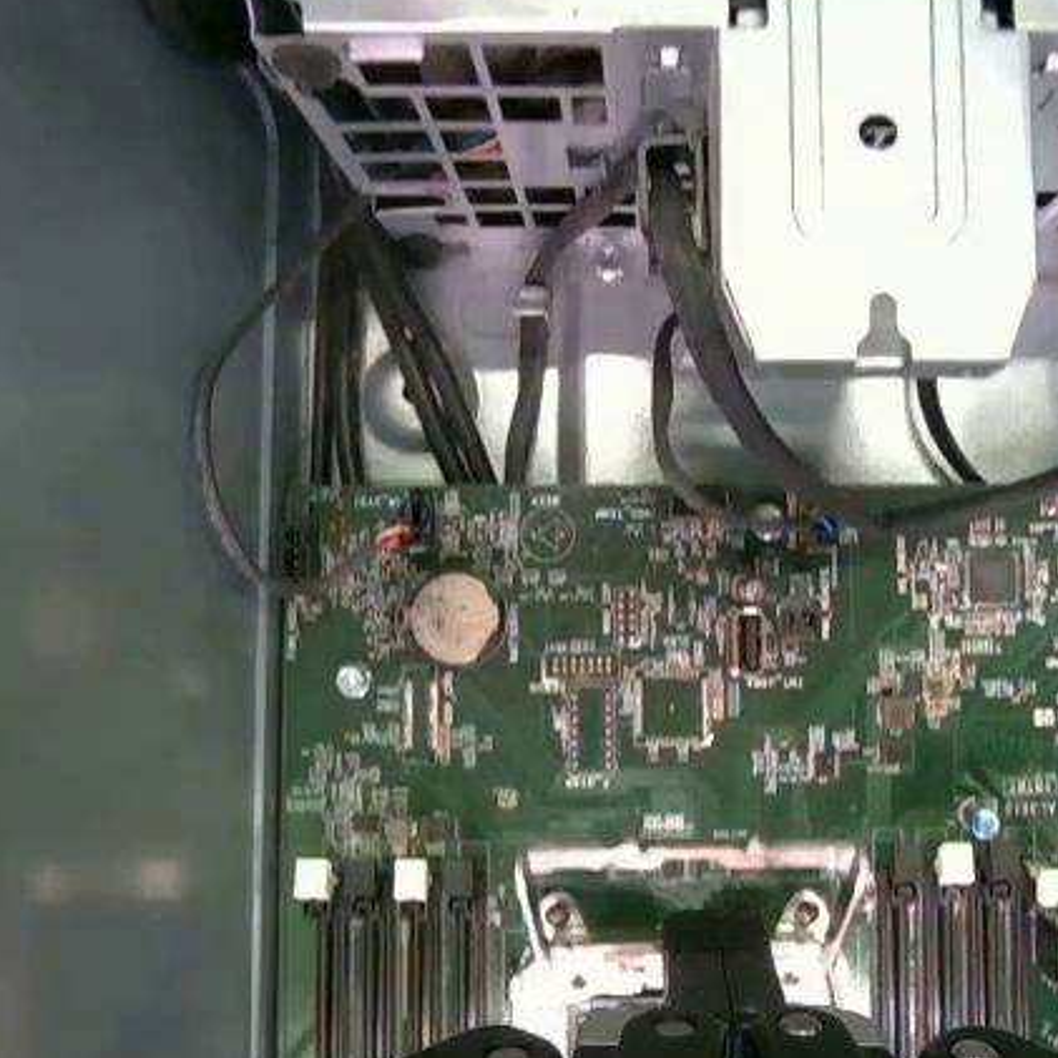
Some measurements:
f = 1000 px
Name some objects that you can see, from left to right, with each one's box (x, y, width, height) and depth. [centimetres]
black cable: [191, 199, 186, 402], 18.8 cm
black cable: [337, 286, 32, 199], 24.4 cm
black cable: [347, 214, 148, 271], 24.0 cm
black memory slot: [397, 905, 30, 153], 21.9 cm
black cable: [505, 153, 133, 332], 24.5 cm
black memory slot: [872, 870, 30, 188], 22.2 cm
black cable: [917, 377, 71, 108], 23.5 cm
black memory slot: [937, 887, 36, 146], 22.1 cm
black memory slot: [985, 882, 45, 153], 21.9 cm

